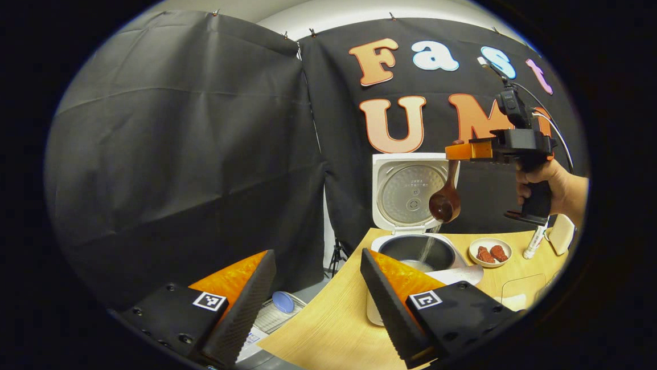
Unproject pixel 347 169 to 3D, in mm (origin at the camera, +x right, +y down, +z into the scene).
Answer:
(108, -98, 1015)

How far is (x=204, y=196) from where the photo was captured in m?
0.46

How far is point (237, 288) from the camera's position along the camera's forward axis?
0.260 feet

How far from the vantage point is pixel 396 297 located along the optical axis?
75mm

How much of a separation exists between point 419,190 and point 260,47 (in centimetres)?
100.1

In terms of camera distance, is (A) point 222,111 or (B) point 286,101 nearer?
(A) point 222,111

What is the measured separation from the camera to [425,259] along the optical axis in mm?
469

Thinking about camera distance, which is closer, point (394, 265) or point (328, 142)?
point (394, 265)

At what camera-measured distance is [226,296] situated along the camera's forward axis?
6.9 centimetres

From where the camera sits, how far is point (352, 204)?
3.500 feet

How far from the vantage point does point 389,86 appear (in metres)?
0.73

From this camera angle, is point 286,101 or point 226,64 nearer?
point 226,64

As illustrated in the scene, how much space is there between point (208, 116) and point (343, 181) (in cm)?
79.0

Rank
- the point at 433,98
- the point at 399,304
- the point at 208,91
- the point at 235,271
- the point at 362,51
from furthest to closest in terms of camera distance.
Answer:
1. the point at 362,51
2. the point at 433,98
3. the point at 208,91
4. the point at 235,271
5. the point at 399,304

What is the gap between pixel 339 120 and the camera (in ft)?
3.11

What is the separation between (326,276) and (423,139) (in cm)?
135.0

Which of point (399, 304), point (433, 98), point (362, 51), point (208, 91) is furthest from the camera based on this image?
point (362, 51)

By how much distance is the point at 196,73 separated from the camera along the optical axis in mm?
373

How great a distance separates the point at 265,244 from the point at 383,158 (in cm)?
60.2

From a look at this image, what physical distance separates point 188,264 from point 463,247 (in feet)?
3.28

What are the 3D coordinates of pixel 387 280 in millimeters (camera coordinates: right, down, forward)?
(39, 68, 96)

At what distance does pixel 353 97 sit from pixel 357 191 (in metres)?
0.59

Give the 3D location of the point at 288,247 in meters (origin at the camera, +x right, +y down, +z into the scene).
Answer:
(-0.191, 0.345, 0.825)
